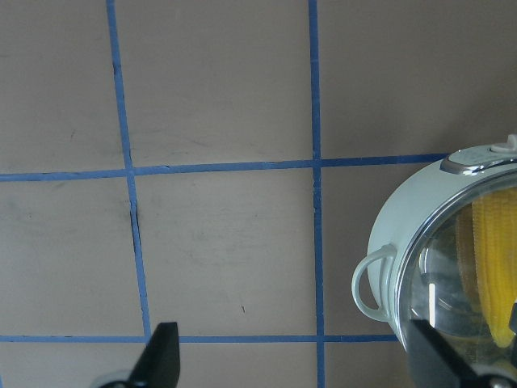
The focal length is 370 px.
In gripper coordinates, how is the corn located at (494, 210) offset from the fingertips (cm)?
22 right, 2 up, 21 forward

Sideways adjustment for the lid located at (456, 282) (cm)?
22 right

how far forward must the claw go to be level with the lid located at (456, 282)
Measure in cm. Digits only.
27

